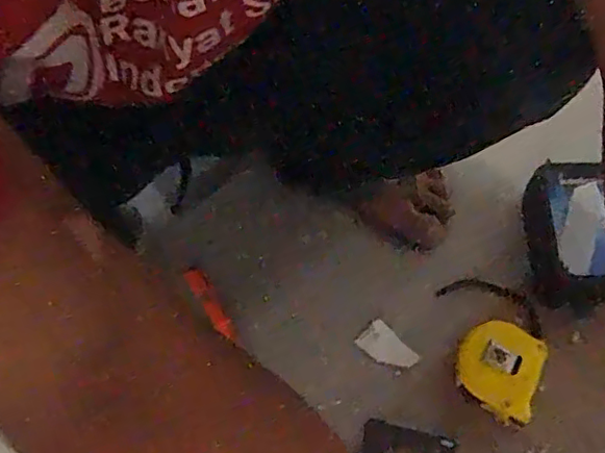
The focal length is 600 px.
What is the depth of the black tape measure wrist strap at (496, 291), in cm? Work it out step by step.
Edge pixels: (436, 291), (542, 335)
Real span ≈ 11.6 cm
Span in the image = √((542 − 436)² + (335 − 291)²) = 115 px
Depth = focal length × real span ÷ span in the image = 600 × 11.6 ÷ 115 = 60.5 cm
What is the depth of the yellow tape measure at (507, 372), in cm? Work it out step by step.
Edge pixels: (510, 322), (487, 410)
Real span ≈ 8.6 cm
Span in the image = √((510 − 487)² + (410 − 322)²) = 91 px
Depth = focal length × real span ÷ span in the image = 600 × 8.6 ÷ 91 = 56.7 cm
